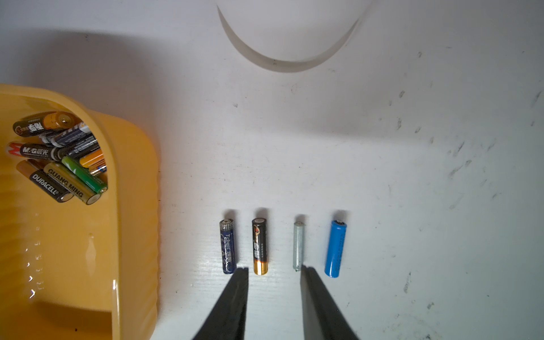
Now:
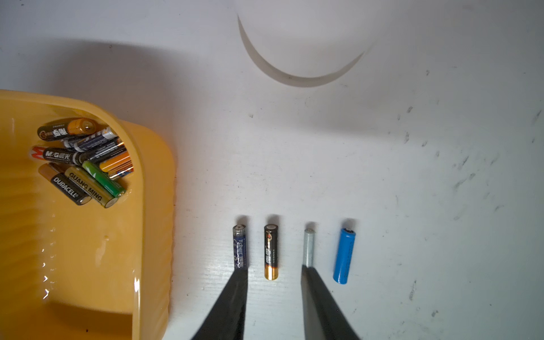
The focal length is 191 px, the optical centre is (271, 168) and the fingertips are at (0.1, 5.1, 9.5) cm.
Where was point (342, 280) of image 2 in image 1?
[333, 274]
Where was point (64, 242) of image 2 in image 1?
[48, 240]
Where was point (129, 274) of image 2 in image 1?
[111, 272]
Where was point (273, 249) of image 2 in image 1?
[261, 243]
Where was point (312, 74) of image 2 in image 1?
[297, 58]
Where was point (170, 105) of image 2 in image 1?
[150, 97]
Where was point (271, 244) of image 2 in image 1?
[259, 238]
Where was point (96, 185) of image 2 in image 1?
[77, 181]
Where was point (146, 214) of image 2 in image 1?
[122, 209]
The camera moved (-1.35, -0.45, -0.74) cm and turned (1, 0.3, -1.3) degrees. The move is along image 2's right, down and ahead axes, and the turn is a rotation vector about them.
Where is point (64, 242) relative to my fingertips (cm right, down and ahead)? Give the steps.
In image 1: (48, 240)
Lens distortion: small
Without the rotation = (48, 240) rotated by (-1, -0.3, 1.3) degrees = (43, 239)
Disparity in x = 43 − 64 = -21 px
Pixels from centre = 43 − 271 = -228 px
Depth = (focal length × move right − pixels from centre × move ahead) ÷ disparity = (191 × (-1.35) − (-228) × (-0.74)) ÷ (-21) = (-257.85 − 168.72) ÷ (-21) = -426.57 ÷ (-21) = 20.3 cm
Right of the camera ≈ -22.1 cm
Down from the camera ≈ 7.3 cm
From the fingertips = (right, down, depth) − fingertips = (-22.1, 7.3, 20.3) − (0.1, 5.1, 9.5) = (-22.2, 2.2, 10.8) cm
If I closed now, would that point be between the fingertips? no
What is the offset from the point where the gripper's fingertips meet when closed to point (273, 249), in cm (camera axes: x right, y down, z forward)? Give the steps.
In image 1: (261, 243)
Lens distortion: small
Without the rotation = (261, 243) rotated by (-1, -0.3, 1.3) degrees = (258, 247)
Disparity in x = 258 − 273 = -15 px
Pixels from centre = 258 − 271 = -13 px
Depth = (focal length × move right − pixels from centre × move ahead) ÷ disparity = (191 × (-1.35) − (-13) × (-0.74)) ÷ (-15) = (-257.85 − 9.62) ÷ (-15) = -267.47 ÷ (-15) = 17.8 cm
Right of the camera ≈ 0.2 cm
Down from the camera ≈ 7.1 cm
From the fingertips = (right, down, depth) − fingertips = (0.2, 7.1, 17.8) − (0.1, 5.1, 9.5) = (0.1, 2.0, 8.3) cm
If I closed now, would that point be between the fingertips? no
